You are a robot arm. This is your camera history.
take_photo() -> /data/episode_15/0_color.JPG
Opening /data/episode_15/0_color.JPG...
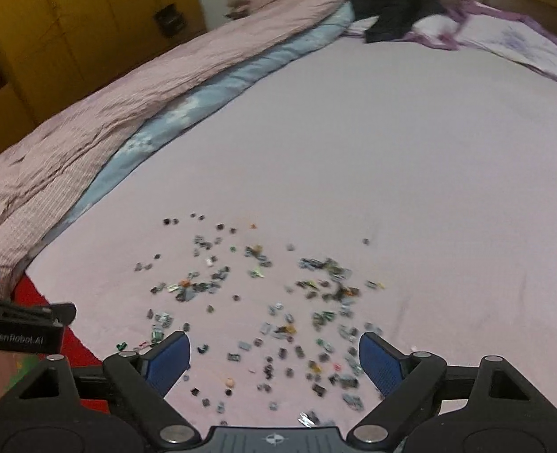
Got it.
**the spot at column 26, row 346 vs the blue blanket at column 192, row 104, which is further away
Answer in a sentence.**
The blue blanket at column 192, row 104 is more distant.

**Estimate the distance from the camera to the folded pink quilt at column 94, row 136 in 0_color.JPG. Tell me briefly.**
Somewhere near 74.3 cm.

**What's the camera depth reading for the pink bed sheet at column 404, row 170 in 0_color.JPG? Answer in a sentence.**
The camera is 62.6 cm from the pink bed sheet at column 404, row 170 in 0_color.JPG.

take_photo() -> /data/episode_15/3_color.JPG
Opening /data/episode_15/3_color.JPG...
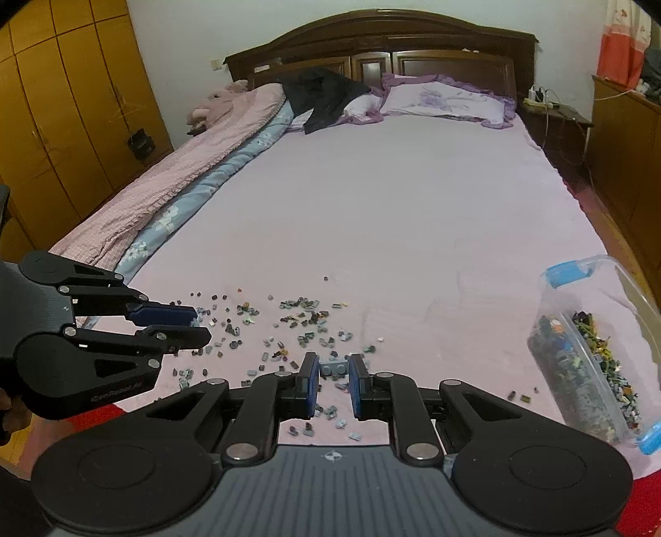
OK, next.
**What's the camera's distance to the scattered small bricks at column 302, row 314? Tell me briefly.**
Roughly 58.3 cm from the viewpoint.

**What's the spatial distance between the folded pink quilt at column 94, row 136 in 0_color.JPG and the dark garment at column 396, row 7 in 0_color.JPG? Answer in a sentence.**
My estimate is 138.9 cm.

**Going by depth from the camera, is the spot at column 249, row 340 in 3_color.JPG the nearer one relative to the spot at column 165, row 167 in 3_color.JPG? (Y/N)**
Y

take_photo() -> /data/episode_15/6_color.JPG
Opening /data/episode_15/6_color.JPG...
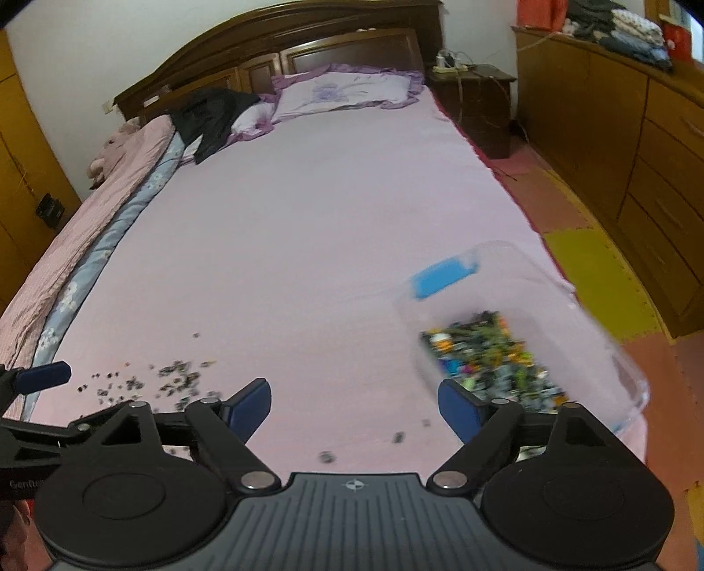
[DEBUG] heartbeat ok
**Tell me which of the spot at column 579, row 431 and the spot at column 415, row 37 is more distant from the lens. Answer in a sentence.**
The spot at column 415, row 37 sits farther back.

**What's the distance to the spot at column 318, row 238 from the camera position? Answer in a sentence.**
Its depth is about 71.6 cm.

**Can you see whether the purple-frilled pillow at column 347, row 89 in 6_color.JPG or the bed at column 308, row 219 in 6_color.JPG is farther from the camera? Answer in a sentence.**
I think the purple-frilled pillow.

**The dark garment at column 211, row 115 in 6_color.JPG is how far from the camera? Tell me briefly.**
Estimated at 138.4 cm.

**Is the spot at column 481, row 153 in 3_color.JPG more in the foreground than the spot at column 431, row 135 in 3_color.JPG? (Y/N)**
Y

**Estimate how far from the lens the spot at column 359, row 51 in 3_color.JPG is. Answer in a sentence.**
It's about 161.7 cm away.

